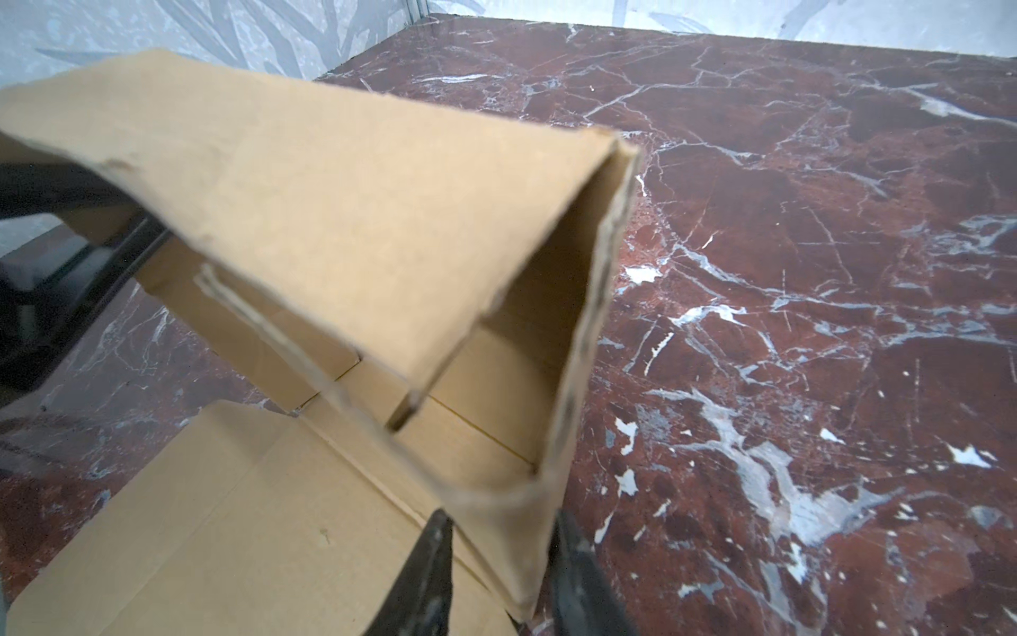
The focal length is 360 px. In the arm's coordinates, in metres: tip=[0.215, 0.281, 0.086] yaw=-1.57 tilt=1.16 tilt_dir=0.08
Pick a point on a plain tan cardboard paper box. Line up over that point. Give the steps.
Plain tan cardboard paper box: pixel (390, 263)
Where the gripper would land: (491, 525)
Error right in the picture ≈ -0.003 m
Error up in the picture ≈ 0.017 m
Picture right, in the arm's axes = (cos(yaw), sin(yaw)) = (cos(-1.57), sin(-1.57)) = (0.001, -1.000)
Picture up, in the arm's axes = (-sin(yaw), cos(yaw)) = (1.000, 0.001)
Move = error right · picture right + error up · picture up = -0.003 · (0.001, -1.000) + 0.017 · (1.000, 0.001) = (0.017, 0.003) m
Target = tip + move = (0.215, 0.281) + (0.017, 0.003) = (0.232, 0.284) m
Distance to move = √(0.017² + 0.003²) = 0.017 m
Lined up before the move (within 0.02 m)? 0.017 < 0.02, so yes
